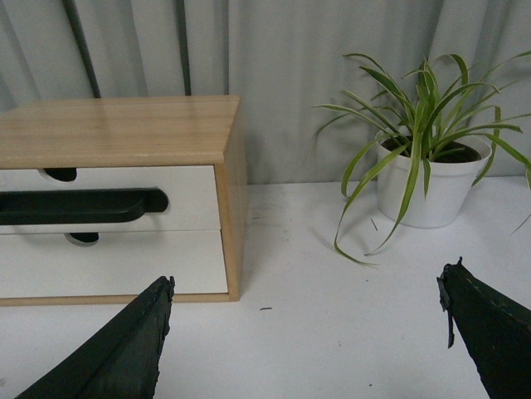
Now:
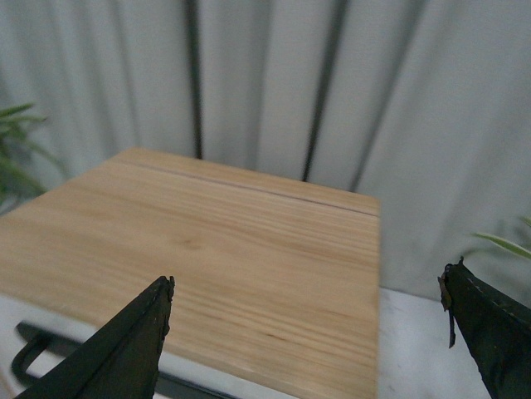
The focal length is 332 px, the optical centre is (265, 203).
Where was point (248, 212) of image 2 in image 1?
[141, 111]
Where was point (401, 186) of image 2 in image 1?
[259, 88]
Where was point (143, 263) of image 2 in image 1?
[64, 138]
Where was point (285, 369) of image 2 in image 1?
[169, 151]
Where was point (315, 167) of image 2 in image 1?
[192, 86]
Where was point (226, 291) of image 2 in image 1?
[127, 137]
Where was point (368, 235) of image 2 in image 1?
[230, 107]
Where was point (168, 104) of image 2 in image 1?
[59, 56]
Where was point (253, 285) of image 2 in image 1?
[147, 133]
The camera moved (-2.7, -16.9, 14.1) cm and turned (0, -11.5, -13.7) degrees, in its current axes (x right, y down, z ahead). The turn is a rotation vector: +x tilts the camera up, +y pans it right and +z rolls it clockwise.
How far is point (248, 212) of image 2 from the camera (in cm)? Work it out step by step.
Same point in image 1: (141, 111)
Lens distortion: small
Without the rotation = (141, 111) rotated by (0, 11.5, 13.7) degrees = (236, 97)
Shift in y = 97 - 212 = -115 px
Pixels from centre = 97 - 203 = -106 px
Depth = (focal length × move down - pixels from centre × move ahead) / shift = (332 × (-16.9) - (-106) × 14.1) / (-115) = (-5610.8 - (-1494.6)) / (-115) = -4116.2 / (-115) = 35.8 cm
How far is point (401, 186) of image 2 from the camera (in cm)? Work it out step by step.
Same point in image 1: (259, 88)
Lens distortion: small
Without the rotation = (259, 88) rotated by (0, 11.5, 13.7) degrees = (354, 95)
Shift in y = 95 - 186 = -91 px
Pixels from centre = 95 - 203 = -108 px
Depth = (focal length × move down - pixels from centre × move ahead) / shift = (332 × (-16.9) - (-108) × 14.1) / (-91) = (-5610.8 - (-1522.8)) / (-91) = -4088 / (-91) = 44.9 cm
